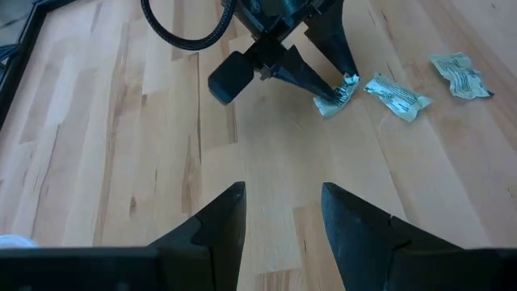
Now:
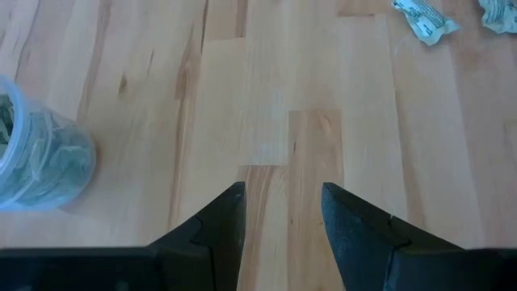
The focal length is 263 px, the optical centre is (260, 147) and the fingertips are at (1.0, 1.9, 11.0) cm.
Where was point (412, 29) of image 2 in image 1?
[388, 107]
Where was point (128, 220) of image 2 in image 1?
out of view
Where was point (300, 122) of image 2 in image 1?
[306, 217]
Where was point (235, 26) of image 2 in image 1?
[227, 133]
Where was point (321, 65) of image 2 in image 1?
[313, 158]
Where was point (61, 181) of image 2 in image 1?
out of view
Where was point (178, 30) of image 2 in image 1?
[177, 146]
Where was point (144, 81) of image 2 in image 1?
[152, 199]
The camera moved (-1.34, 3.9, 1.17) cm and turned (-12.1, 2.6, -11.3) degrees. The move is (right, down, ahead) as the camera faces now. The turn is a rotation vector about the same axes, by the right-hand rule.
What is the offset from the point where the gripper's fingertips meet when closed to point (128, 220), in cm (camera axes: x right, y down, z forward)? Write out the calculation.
In image 1: out of view, so can't triangulate
Depth by eye: about 22.6 cm
Right of the camera: about -11.5 cm
Down from the camera: about 6.3 cm
From the fingertips = (right, down, depth) - fingertips = (-11.5, 6.3, 22.6) - (1.0, 1.9, 11.0) = (-12.5, 4.4, 11.6) cm
Is that point where the fingertips would close? no
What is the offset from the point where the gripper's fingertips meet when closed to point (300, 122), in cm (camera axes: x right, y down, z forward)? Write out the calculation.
In image 1: (306, 217)
Lens distortion: small
Corrected for the turn = (306, 217) rotated by (12.1, -2.6, 11.3) degrees = (284, 166)
Shift in y = 166 - 122 = 44 px
Pixels from centre = 166 - 147 = 19 px
Depth = (focal length * move down - pixels from centre * move ahead) / shift = (263 * 3.9 - 19 * 1.17) / 44 = (1025.7 - 22.23) / 44 = 1003.47 / 44 = 22.8 cm
Right of the camera = (x - centre x) * depth / focal length = (300 - 260) * 22.8 / 263 = 3.5 cm
Down from the camera = (y - centre y) * depth / focal length = (122 - 147) * 22.8 / 263 = -2.2 cm
From the fingertips = (right, down, depth) - fingertips = (3.5, -2.2, 22.8) - (1.0, 1.9, 11.0) = (2.5, -4.1, 11.8) cm
Is that point where the fingertips would close? no
